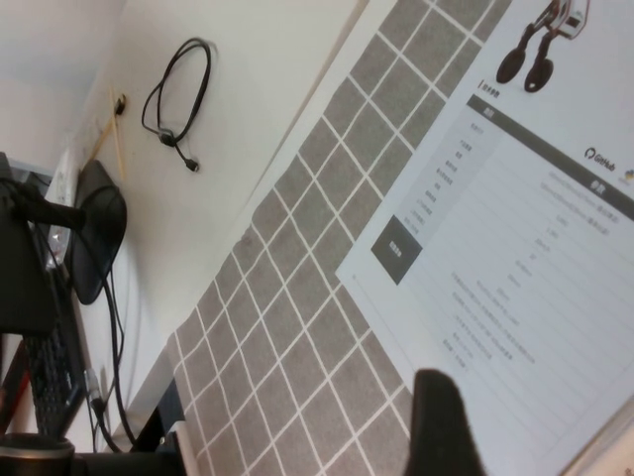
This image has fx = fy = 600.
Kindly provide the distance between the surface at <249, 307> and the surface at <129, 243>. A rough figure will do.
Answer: 31 centimeters
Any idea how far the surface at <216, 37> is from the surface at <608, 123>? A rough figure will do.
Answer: 51 centimeters
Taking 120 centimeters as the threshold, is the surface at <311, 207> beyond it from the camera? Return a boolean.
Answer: False
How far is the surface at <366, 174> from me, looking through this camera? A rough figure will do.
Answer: 45 centimeters
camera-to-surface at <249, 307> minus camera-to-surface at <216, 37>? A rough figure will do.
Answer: -17 centimeters
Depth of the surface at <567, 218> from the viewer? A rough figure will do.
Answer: 31 centimeters
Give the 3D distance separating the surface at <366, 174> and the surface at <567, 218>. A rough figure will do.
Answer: 18 centimeters
